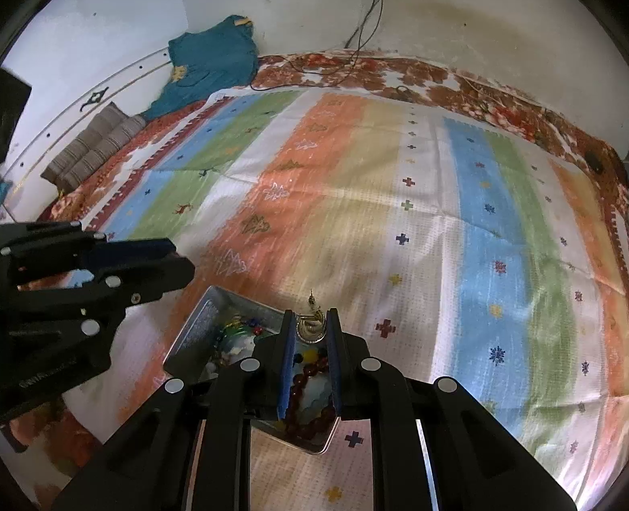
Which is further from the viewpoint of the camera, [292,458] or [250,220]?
[250,220]

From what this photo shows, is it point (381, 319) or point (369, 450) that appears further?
point (381, 319)

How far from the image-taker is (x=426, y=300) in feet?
0.798

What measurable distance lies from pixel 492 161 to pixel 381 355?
45.7cm

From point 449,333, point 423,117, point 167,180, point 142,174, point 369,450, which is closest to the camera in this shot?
point 369,450

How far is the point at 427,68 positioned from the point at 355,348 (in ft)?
3.031

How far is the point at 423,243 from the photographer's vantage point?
0.938 ft

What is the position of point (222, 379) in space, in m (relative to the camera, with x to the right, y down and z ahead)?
(-0.029, 0.039, 0.067)

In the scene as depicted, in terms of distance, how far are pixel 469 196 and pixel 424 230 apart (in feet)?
0.408

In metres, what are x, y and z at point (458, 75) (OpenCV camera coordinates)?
(0.493, -0.622, 0.570)

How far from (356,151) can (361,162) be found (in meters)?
0.034

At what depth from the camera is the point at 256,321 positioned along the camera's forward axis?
234 mm

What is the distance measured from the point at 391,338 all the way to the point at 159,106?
0.976 meters

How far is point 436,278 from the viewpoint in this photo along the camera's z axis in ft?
0.845

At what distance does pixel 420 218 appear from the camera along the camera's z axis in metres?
0.306

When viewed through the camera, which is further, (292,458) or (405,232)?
(405,232)

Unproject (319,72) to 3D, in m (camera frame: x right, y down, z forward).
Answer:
(0.018, -0.614, 0.666)

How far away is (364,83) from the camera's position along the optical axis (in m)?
0.611

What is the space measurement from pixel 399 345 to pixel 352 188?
0.226m

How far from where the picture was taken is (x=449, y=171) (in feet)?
1.192

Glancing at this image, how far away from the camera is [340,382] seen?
0.239 feet

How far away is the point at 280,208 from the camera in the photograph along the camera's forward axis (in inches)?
13.38

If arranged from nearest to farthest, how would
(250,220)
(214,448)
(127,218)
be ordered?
(214,448) < (250,220) < (127,218)
